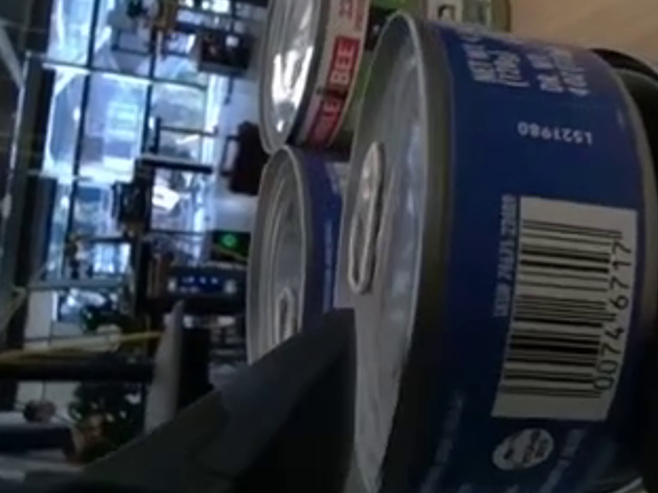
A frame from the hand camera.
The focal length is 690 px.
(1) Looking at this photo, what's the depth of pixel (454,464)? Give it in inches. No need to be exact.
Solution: Roughly 4in.
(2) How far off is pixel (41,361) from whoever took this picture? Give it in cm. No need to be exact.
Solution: Its depth is about 153cm.
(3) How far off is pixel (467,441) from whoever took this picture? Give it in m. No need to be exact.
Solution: The depth is 0.09m.
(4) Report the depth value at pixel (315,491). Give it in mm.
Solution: Its depth is about 82mm.
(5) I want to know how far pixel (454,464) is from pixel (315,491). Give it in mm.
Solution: ~24mm
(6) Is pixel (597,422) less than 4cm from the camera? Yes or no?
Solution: no
